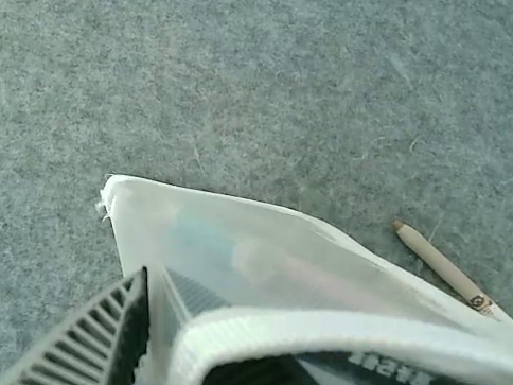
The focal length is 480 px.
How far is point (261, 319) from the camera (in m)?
0.103
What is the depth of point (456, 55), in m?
0.312
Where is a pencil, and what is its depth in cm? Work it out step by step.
Location: (440, 263)
Endpoints: (395, 222), (500, 320)
Span in pixels = sqrt((500 - 395)^2 + (320 - 222)^2) = 144 px
True span ≈ 8.5 cm
Depth = focal length * true span / span in pixels = 480 * 8.5 / 144 = 28.3 cm
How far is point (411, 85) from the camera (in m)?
0.306
